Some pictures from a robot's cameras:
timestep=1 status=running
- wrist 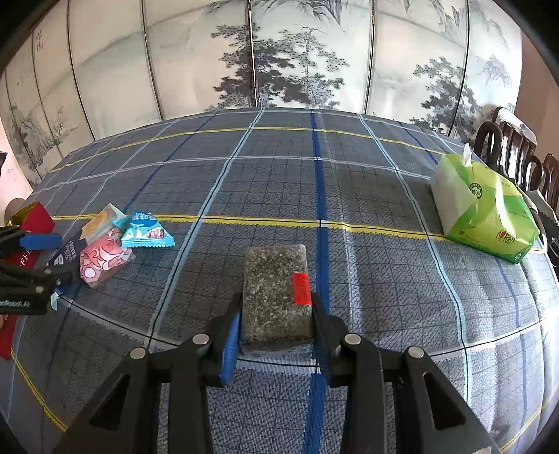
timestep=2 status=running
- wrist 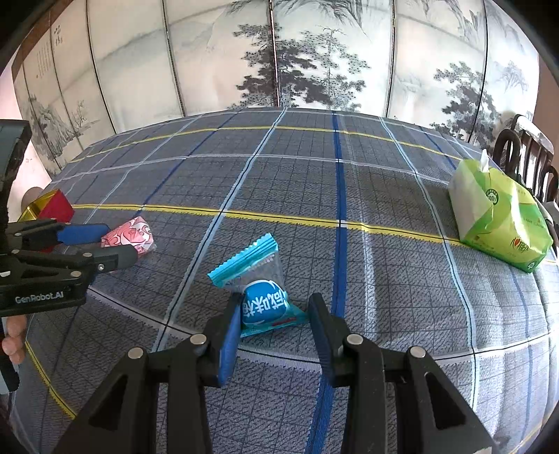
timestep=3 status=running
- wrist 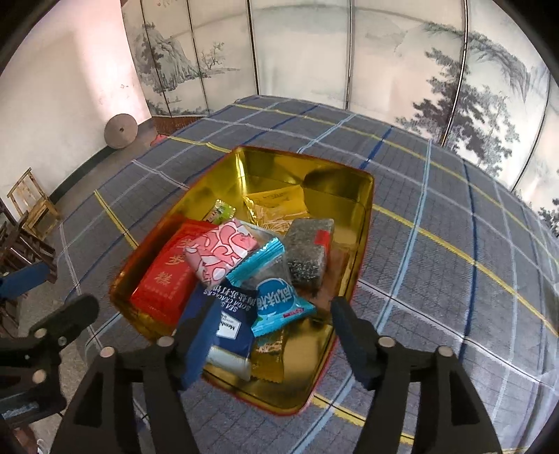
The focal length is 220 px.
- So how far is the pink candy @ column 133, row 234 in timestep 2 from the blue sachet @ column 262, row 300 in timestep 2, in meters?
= 0.122
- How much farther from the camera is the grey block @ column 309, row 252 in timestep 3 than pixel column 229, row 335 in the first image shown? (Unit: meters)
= 0.070
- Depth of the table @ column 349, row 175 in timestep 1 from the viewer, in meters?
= 0.218
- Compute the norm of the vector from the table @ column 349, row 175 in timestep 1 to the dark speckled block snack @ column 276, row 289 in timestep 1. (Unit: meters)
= 0.169
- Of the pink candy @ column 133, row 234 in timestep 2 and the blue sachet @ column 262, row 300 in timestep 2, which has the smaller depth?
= blue sachet
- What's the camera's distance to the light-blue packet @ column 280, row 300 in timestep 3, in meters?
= 0.125
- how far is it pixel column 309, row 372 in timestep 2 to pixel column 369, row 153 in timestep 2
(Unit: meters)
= 0.264
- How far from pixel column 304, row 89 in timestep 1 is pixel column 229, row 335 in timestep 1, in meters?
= 0.933
